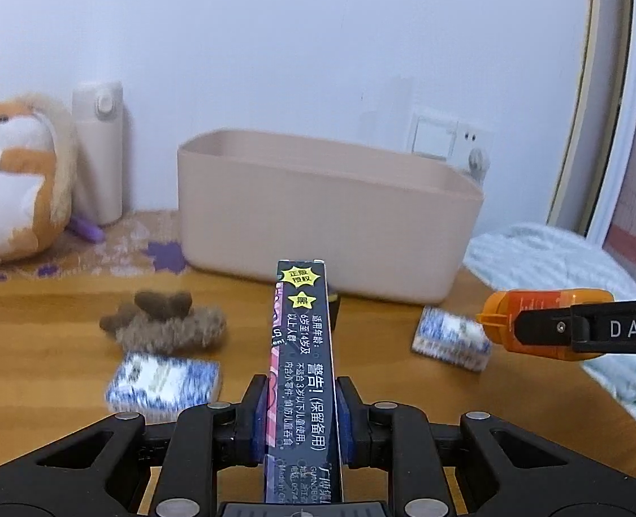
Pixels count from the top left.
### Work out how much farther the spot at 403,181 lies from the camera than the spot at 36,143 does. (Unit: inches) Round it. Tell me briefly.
Depth difference is 7 inches.

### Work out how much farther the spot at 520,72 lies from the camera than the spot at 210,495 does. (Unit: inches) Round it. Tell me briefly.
Depth difference is 23 inches.

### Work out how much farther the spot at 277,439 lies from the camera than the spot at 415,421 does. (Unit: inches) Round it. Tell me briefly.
Depth difference is 1 inch.

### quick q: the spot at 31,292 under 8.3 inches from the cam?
Nope.

